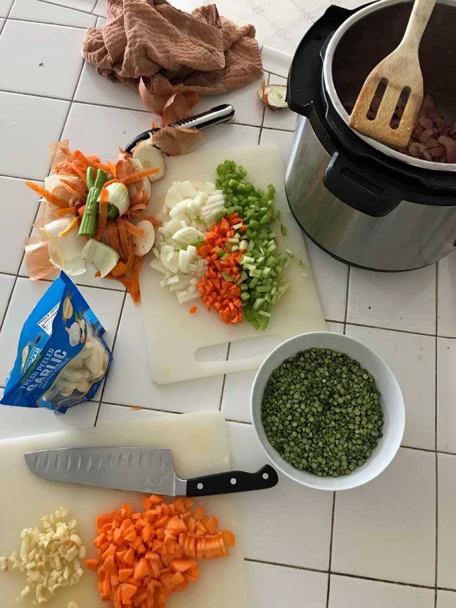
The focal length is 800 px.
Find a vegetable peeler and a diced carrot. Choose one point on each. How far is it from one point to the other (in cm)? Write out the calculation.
Vegetable peeler: at (191, 123), depth ≈ 102.5 cm
Diced carrot: at (152, 554), depth ≈ 84.7 cm
Difference in the image plane ≈ 49.9 cm
Depth difference = 102.5 - 84.7 = 17.8 cm
Distance = sqrt(difference in the image plane^2 + depth difference^2) = sqrt(49.9^2 + 17.8^2) = 53.0 cm
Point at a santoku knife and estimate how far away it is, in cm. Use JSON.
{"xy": [140, 471], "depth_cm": 88.6}
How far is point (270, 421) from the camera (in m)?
0.886
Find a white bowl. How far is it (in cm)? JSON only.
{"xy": [385, 403], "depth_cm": 88.8}
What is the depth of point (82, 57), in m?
1.099
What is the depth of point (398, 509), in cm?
90.6
